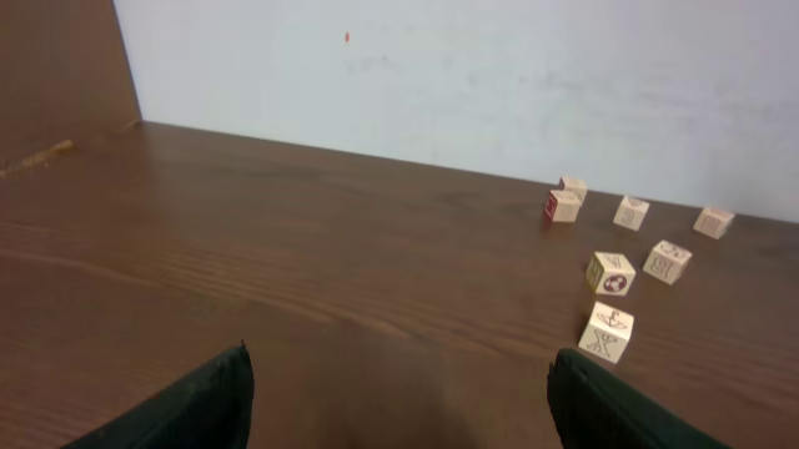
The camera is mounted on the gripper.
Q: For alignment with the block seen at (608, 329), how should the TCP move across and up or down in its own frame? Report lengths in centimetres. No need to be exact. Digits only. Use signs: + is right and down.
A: [16, 13]
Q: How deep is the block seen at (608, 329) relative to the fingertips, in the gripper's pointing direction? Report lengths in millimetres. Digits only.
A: 170
